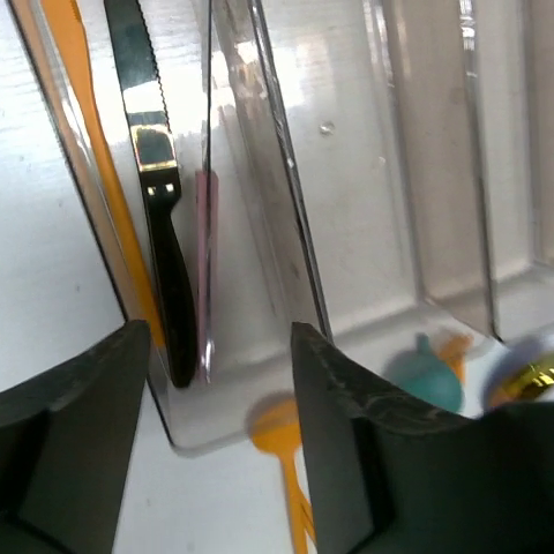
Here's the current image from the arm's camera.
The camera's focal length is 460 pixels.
Query: Please estimate the fingertips' distance from the orange utensil at pixel <96, 140>. I need it in centimeters. Number only.
Result: 11.6
Query: Looking at the gripper, is the black-handled knife at pixel <170, 260> off to its left or its right?
Result: left
